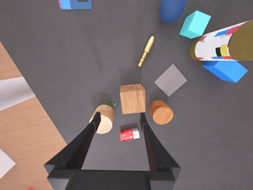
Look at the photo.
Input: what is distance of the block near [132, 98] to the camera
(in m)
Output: 0.171 m
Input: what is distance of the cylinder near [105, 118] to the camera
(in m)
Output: 0.186 m
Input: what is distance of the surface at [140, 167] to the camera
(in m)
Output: 0.319 m
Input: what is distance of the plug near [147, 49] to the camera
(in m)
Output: 0.174 m
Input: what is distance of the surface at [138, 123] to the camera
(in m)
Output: 0.250 m
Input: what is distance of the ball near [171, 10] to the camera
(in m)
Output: 0.133 m
